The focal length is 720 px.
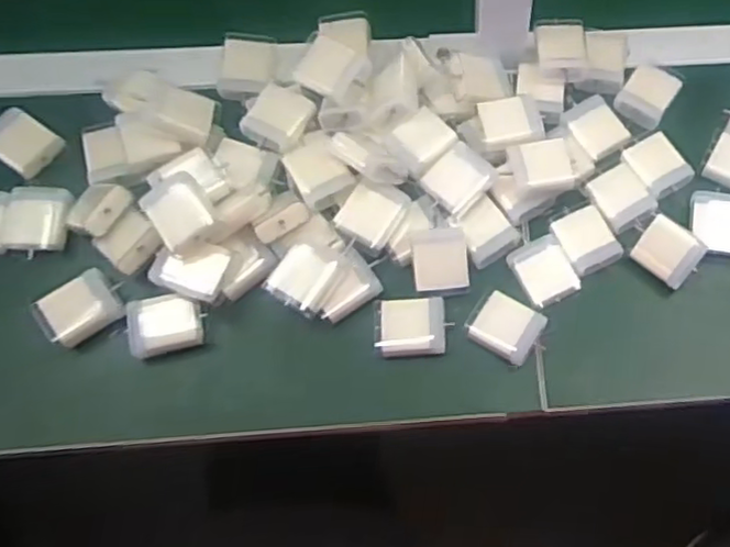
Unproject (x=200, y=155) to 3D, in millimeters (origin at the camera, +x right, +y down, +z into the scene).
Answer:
(-121, -89, 597)

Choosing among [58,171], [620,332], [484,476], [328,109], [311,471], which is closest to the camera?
[620,332]

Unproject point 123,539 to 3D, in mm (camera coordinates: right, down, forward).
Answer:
(-398, 453, 1288)

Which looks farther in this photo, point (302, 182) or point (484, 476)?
point (484, 476)

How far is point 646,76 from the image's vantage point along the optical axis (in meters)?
0.592

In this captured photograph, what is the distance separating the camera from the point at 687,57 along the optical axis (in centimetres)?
60.2

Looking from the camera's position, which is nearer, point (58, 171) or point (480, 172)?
point (480, 172)

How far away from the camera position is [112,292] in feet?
1.955

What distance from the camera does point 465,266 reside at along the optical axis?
1.803 feet

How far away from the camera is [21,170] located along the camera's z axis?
0.646 m

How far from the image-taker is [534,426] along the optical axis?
3.511ft

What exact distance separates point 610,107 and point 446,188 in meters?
0.166

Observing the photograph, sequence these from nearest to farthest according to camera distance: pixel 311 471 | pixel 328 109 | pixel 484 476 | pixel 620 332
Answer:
pixel 620 332 < pixel 328 109 < pixel 311 471 < pixel 484 476

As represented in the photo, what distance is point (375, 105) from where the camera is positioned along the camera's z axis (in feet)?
1.956

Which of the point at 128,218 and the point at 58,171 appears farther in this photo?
the point at 58,171

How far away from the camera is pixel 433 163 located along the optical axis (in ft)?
1.893

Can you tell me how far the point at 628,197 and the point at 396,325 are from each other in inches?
8.36

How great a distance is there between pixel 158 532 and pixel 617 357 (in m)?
1.047

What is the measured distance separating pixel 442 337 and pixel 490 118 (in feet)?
0.600

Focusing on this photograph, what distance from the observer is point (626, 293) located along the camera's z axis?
21.21 inches

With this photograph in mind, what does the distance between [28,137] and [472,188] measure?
1.182 ft

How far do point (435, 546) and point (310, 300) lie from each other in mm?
634

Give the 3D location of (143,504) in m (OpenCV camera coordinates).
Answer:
(-0.367, 0.397, 1.297)
